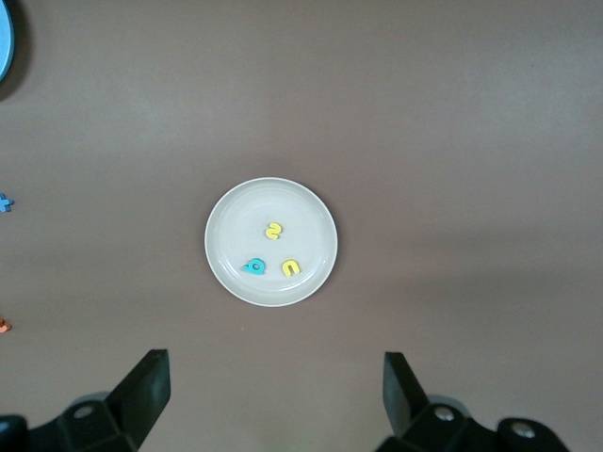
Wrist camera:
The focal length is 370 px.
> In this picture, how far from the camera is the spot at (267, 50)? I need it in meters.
Around 0.518m.
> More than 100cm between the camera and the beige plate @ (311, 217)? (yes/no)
No
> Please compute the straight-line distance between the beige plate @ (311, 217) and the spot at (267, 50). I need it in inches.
Around 9.8in, point to point.
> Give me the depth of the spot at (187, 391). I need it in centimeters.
Estimated at 62.3cm.
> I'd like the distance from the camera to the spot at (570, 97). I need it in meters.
0.516m, roughly.
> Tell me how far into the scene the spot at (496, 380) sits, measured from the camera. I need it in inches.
Close to 23.6in.
